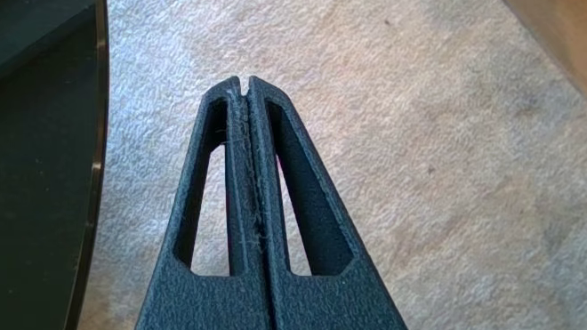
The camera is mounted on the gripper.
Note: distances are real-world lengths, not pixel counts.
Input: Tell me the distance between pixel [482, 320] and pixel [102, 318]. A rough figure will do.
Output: 44 cm
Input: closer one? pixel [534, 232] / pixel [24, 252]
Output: Pixel [24, 252]
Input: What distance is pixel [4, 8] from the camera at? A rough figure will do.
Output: 24 cm
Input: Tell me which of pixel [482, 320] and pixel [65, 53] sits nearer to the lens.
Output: Pixel [65, 53]
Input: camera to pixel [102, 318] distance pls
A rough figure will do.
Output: 64 cm
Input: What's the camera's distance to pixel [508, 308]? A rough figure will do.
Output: 73 cm
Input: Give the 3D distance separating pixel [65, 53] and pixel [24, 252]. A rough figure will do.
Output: 9 cm
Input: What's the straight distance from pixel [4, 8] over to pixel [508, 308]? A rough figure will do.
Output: 66 cm
